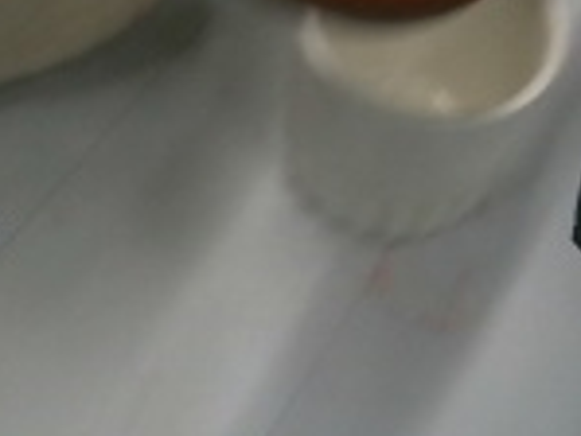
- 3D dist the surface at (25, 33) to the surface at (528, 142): 155 millimetres.
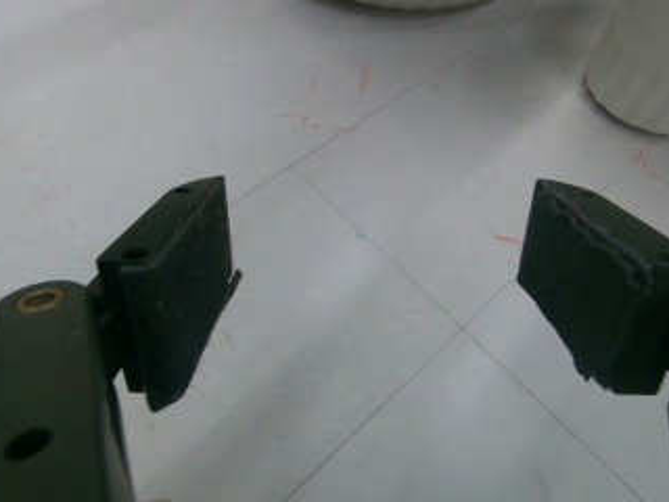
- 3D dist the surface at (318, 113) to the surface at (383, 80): 37 millimetres.
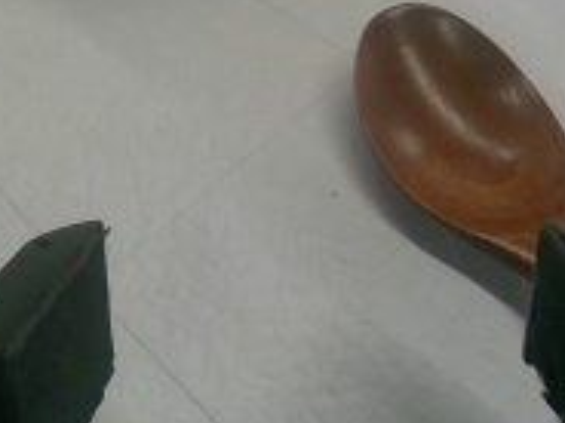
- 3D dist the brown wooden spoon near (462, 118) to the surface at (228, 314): 68 millimetres.
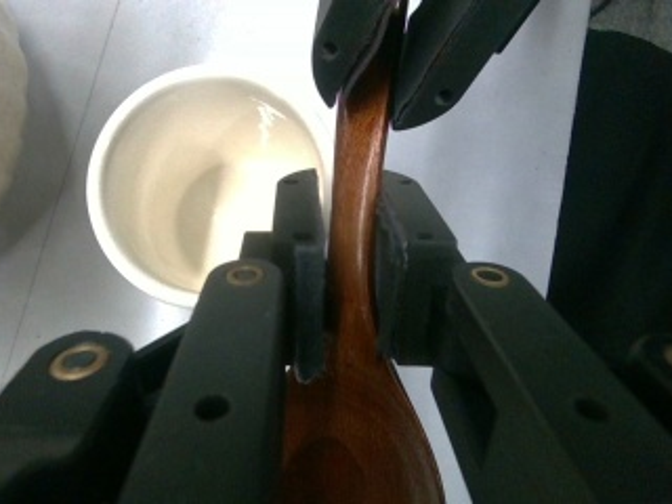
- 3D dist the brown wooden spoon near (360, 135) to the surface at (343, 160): 6 millimetres.
